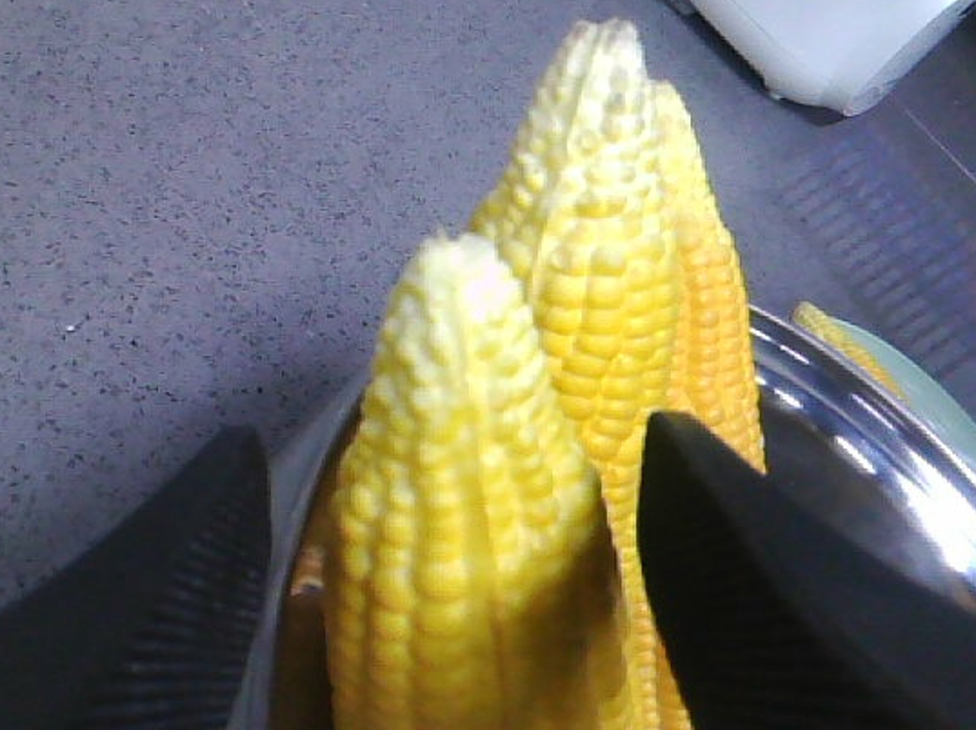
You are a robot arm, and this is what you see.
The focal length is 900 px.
Where do I need to move, side to side and up and down, to be pointing at the corn cob at <471, 589>? Report lengths in millimeters.
Answer:
Right 2 mm / down 6 mm.
